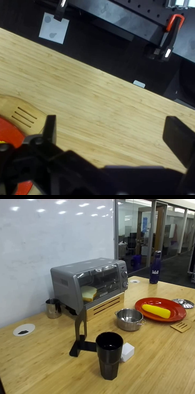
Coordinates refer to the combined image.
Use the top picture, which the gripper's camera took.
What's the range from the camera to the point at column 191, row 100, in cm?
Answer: around 138.2 cm
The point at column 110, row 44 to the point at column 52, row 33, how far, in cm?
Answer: around 36.8 cm
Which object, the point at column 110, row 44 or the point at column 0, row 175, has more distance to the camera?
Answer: the point at column 110, row 44
